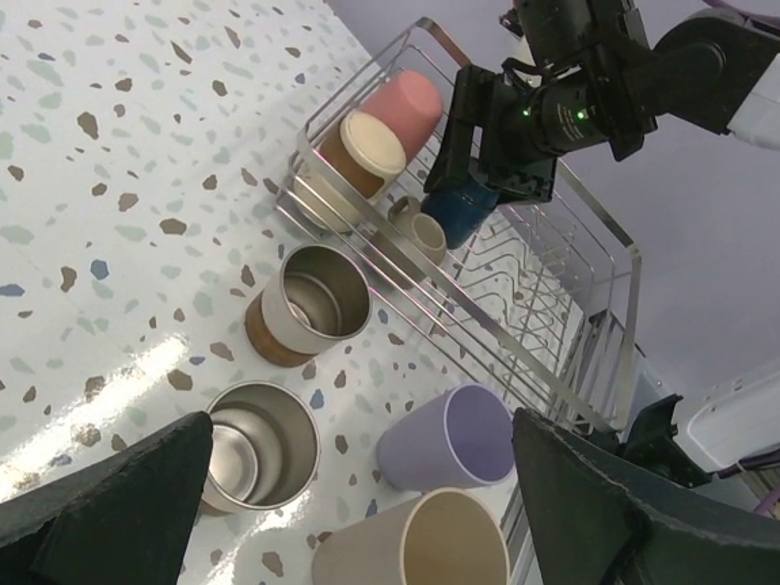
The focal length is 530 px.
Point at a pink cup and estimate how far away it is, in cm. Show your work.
Pixel: (408, 105)
Edges: (385, 84), (431, 134)
Span in the image = sqrt((431 - 385)^2 + (134 - 84)^2) = 68 px
True span: about 6.0 cm
Depth = focal length * true span / span in the image = 530 * 6.0 / 68 = 46.8 cm
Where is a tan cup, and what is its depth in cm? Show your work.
Pixel: (421, 569)
Edges: (334, 534), (508, 583)
Span in the image = sqrt((508 - 334)^2 + (583 - 534)^2) = 181 px
True span: about 12.6 cm
Depth = focal length * true span / span in the image = 530 * 12.6 / 181 = 36.9 cm
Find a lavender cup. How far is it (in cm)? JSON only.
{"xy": [433, 455], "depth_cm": 39.0}
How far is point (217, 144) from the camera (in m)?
0.48
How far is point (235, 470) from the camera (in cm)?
38.3
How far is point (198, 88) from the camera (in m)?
0.49
